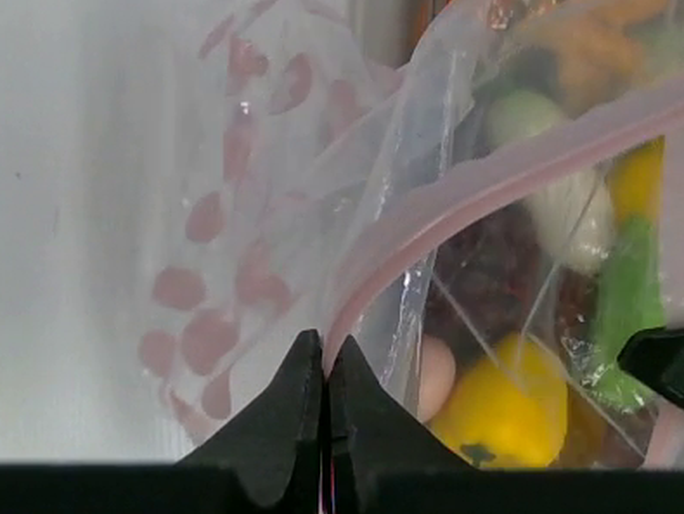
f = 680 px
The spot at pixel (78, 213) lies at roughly 38.9 cm from the camera.
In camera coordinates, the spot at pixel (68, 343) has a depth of 38.1 cm.
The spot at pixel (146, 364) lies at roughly 39.6 cm from the camera.
